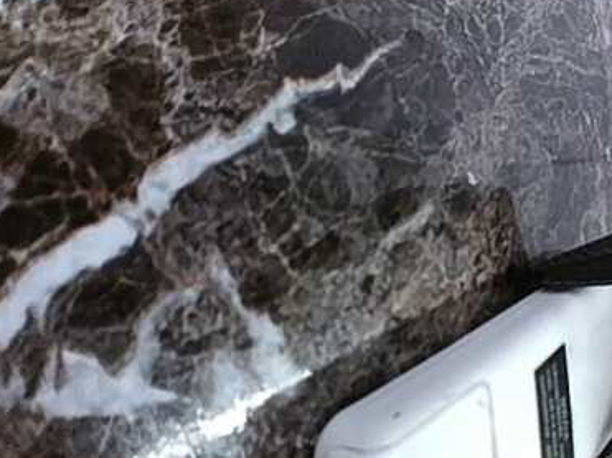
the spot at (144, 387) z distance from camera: 75 millimetres
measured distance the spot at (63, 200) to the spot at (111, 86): 17 millimetres
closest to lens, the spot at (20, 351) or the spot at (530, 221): The spot at (20, 351)
